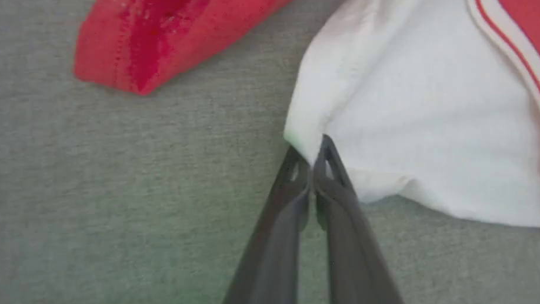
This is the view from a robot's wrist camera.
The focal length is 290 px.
Query: What's the camera's distance to pixel (x=472, y=121)? Roughly is fine. Reply in plain English.
Result: The camera sees pixel (x=472, y=121) at a depth of 113 millimetres.
Query: please estimate depth for pixel (x=233, y=46)
Roughly is fine. Reply in plain English.
Result: The z-distance from the camera to pixel (x=233, y=46) is 107 millimetres.
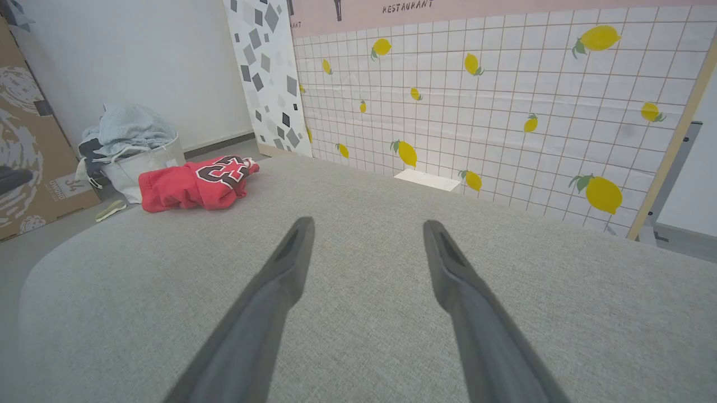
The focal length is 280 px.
Query: What's the camera's distance to pixel (x=113, y=50)? Roughly is fine. Reply in plain English.
Result: The camera sees pixel (x=113, y=50) at a depth of 1448 millimetres.
Query: please estimate depth for pixel (x=278, y=170)
Roughly is fine. Reply in plain English.
Result: The z-distance from the camera to pixel (x=278, y=170) is 546 millimetres.
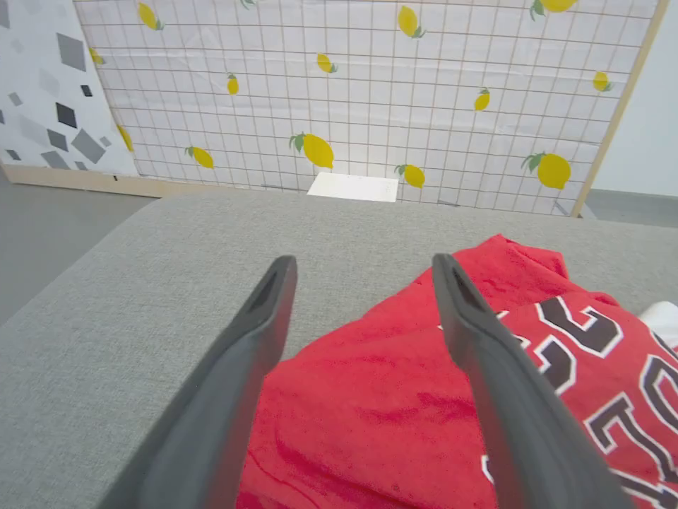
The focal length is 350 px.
Query: What's the camera's distance to pixel (x=248, y=240)? Roughly is fine. Reply in plain English.
Result: The camera sees pixel (x=248, y=240) at a depth of 342 millimetres.
Query: please estimate depth for pixel (x=140, y=228)
Roughly is fine. Reply in plain English.
Result: The z-distance from the camera to pixel (x=140, y=228) is 387 millimetres.
